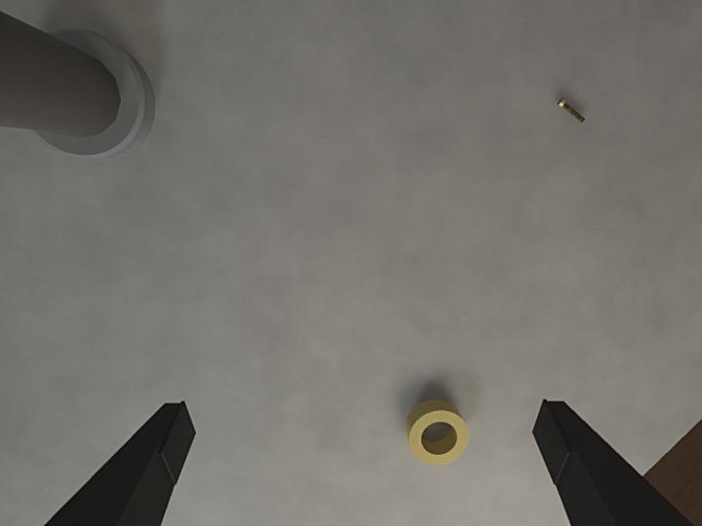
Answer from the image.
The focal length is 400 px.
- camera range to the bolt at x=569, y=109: 32 centimeters
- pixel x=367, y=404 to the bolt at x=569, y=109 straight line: 30 centimeters
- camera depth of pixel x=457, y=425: 35 centimeters
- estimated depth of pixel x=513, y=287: 35 centimeters
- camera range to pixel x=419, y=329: 35 centimeters
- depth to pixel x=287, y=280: 34 centimeters
